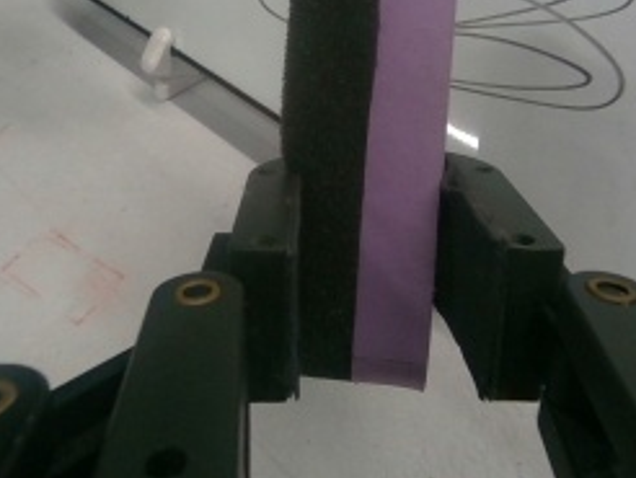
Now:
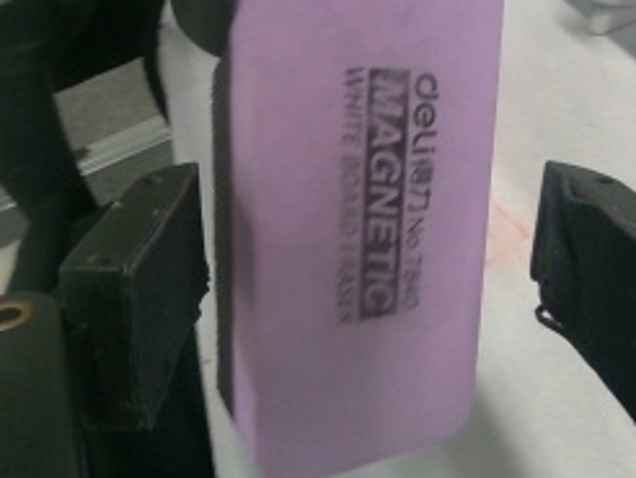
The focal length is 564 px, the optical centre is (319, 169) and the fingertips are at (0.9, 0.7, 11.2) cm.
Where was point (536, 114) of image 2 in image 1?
[121, 174]
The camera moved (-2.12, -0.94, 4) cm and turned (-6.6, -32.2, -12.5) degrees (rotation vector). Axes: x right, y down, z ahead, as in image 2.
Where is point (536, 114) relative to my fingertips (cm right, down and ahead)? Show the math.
Match in image 1: (121, 174)
Lens distortion: small
Corrected for the turn = (121, 174) rotated by (6.6, 32.2, 12.5) degrees = (456, 101)
Parallax in x = 456 - 536 = -80 px
Pixels from centre = 456 - 319 = 137 px
Depth = (focal length * move right - pixels from centre * move ahead) / parallax = (564 * (-2.12) - 137 * 4) / (-80) = (-1195.68 - 548) / (-80) = -1743.68 / (-80) = 21.8 cm
Right of the camera = (x - centre x) * depth / focal length = (536 - 319) * 21.8 / 564 = 8.4 cm
Down from the camera = (y - centre y) * depth / focal length = (114 - 169) * 21.8 / 564 = -2.1 cm
From the fingertips = (right, down, depth) - fingertips = (8.4, -2.1, 21.8) - (0.9, 0.7, 11.2) = (7.5, -2.8, 10.6) cm
Is that point where the fingertips would close? no
